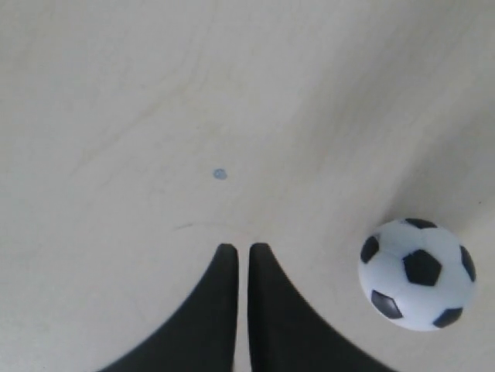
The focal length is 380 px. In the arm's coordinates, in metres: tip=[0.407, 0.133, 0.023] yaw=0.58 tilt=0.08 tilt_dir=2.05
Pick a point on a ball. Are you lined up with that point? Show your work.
Ball: at (416, 269)
Spot straight below the gripper: (242, 233)
Gap right in the picture ≈ 0.051 m
Gap up in the picture ≈ 0.005 m, ignoring height (the point only appears below the landing spot because of the viewpoint)
Picture right, in the arm's axes = (cos(yaw), sin(yaw)) = (cos(0.58), sin(0.58)) = (0.836, 0.548)
Picture up, in the arm's axes = (-sin(yaw), cos(yaw)) = (-0.548, 0.836)
Move = gap right × picture right + gap up × picture up = 0.051 × (0.836, 0.548) + 0.005 × (-0.548, 0.836) = (0.040, 0.032) m
Goal = tip + move = (0.407, 0.133) + (0.040, 0.032) = (0.447, 0.165) m
Distance to move = √(0.040² + 0.032²) = 0.051 m
Lined up (within 0.02 m)? 0.051 ≥ 0.02, so no
